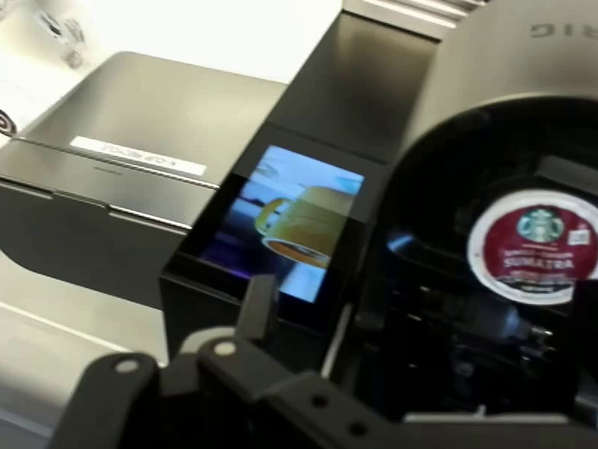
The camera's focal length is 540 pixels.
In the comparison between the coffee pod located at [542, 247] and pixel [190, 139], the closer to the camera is the coffee pod located at [542, 247].
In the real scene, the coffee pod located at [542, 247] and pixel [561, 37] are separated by 75 mm, point to point.
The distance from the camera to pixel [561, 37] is 190 mm.
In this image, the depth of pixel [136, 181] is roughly 441 mm.
